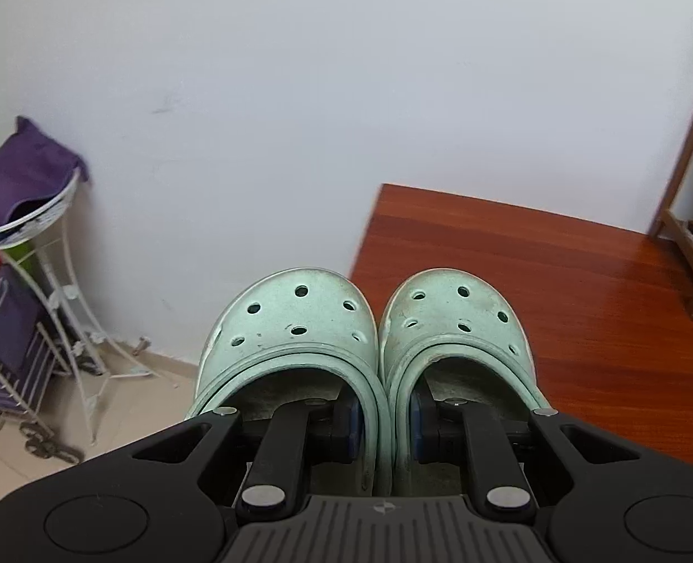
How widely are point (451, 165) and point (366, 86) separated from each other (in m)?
0.196

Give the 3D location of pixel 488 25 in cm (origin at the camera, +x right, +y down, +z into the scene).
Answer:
(20.1, -38.1, 50.6)

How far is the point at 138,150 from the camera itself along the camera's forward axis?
0.788 meters

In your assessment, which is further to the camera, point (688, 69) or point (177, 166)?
point (177, 166)

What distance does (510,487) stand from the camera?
6.0 centimetres

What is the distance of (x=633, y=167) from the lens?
0.576 metres

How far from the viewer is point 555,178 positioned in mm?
635

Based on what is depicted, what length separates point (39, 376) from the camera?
39.30 inches

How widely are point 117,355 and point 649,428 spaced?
1.428m

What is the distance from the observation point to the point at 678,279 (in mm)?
542

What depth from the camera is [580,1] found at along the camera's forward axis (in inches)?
17.14

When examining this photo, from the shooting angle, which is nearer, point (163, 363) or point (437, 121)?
point (437, 121)

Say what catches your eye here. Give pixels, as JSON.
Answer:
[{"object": "mint clogs", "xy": [368, 326]}]

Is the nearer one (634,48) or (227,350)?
(227,350)

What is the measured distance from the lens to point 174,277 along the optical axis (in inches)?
40.17

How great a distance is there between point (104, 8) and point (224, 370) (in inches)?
33.60

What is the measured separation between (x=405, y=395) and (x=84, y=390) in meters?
1.408

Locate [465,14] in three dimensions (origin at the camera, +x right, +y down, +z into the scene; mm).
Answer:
(165, -395, 505)
